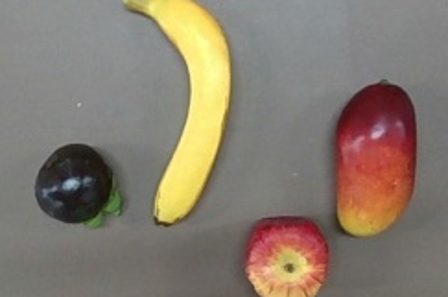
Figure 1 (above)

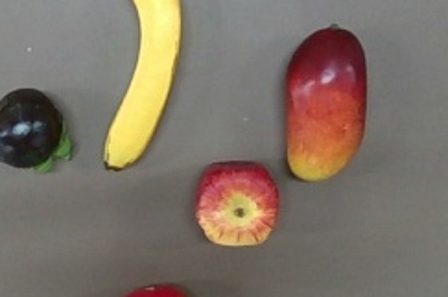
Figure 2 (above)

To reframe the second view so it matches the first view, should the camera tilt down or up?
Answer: up
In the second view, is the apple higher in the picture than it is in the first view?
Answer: yes
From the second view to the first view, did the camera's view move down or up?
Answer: up
